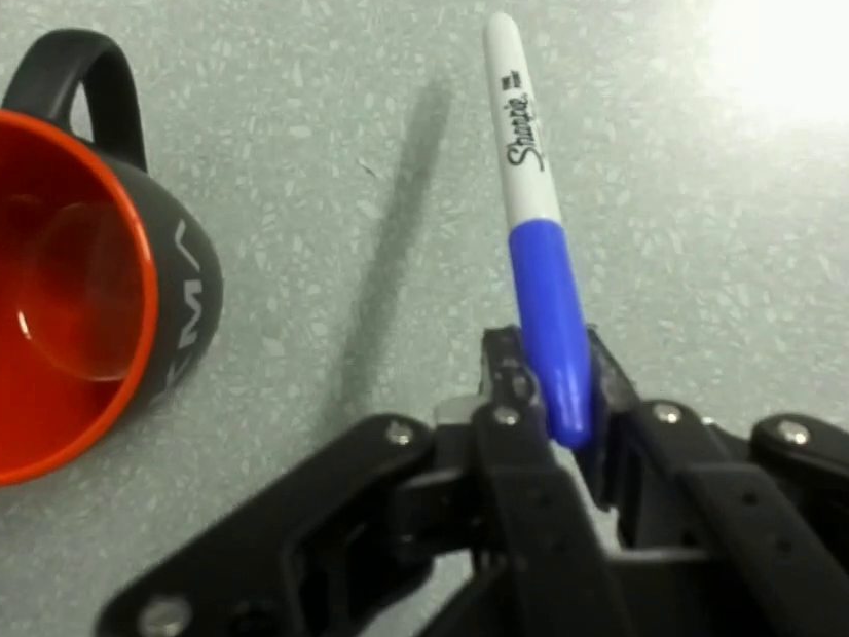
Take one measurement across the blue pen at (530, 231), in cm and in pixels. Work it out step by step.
Physical span ≈ 1.1 cm
Edge pixels: (509, 235), (561, 226)
Span in the image = sqrt((561 - 509)^2 + (235 - 226)^2) = 53 px
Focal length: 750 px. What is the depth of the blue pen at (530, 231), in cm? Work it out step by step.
Distance = focal length * physical span / span in the image = 750 * 1.1 / 53 = 15.6 cm
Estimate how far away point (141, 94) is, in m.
0.26
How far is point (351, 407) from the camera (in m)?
0.25
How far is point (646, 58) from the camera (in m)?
0.25
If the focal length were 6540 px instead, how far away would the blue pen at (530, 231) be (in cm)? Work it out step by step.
Distance = focal length * physical span / span in the image = 6540 * 1.1 / 53 = 135.7 cm
